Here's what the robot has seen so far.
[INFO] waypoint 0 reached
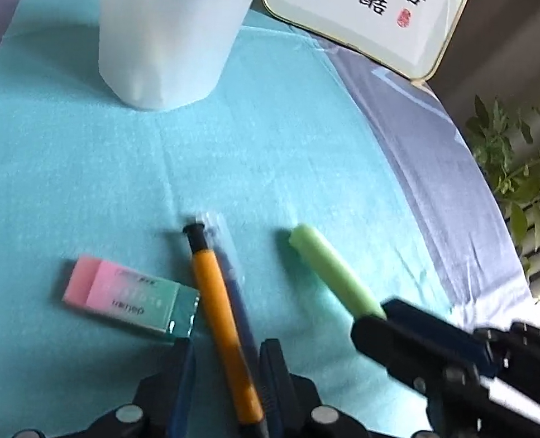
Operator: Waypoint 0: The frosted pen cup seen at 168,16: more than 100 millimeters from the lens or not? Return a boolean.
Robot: true
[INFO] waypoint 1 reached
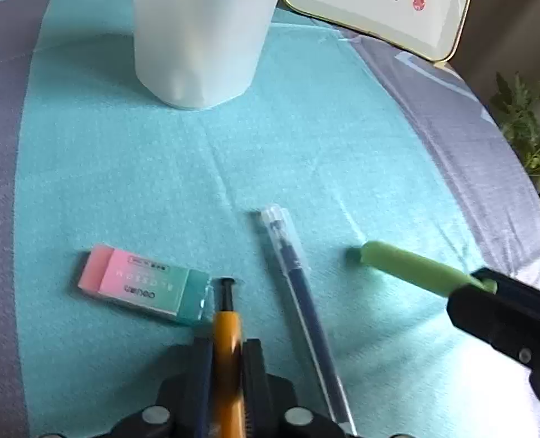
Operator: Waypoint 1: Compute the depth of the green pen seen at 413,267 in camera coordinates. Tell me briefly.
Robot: About 133 millimeters from the camera.
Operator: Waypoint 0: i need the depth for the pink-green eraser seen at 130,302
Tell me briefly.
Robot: Somewhere near 111 millimeters.
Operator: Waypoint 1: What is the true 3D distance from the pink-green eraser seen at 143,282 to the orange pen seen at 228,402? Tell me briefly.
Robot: About 53 millimeters.
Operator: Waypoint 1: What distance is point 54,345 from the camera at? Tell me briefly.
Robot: I'd say 104 millimeters.
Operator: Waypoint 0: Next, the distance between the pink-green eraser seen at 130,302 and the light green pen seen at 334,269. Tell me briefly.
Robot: Looks like 84 millimeters.
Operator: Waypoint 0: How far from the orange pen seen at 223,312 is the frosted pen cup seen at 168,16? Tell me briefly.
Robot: About 128 millimeters apart.
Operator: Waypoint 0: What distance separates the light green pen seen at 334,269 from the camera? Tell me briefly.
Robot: Roughly 144 millimeters from the viewpoint.
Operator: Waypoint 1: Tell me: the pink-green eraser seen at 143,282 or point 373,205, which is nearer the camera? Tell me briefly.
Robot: The pink-green eraser seen at 143,282 is nearer the lens.
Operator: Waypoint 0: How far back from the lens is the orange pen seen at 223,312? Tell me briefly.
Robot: About 123 millimeters.
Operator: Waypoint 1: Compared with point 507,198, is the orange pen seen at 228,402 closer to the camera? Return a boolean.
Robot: true
